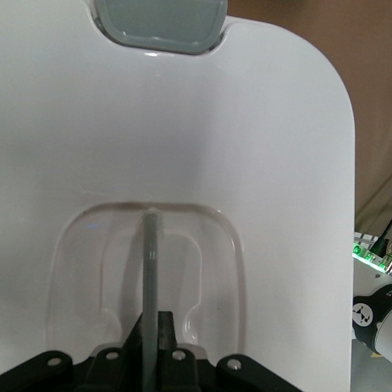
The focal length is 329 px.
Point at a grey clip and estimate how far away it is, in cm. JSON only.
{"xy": [160, 13], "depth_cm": 17.2}
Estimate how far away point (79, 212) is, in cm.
18.4
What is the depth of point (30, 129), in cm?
17.5
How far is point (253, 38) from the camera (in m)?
0.183
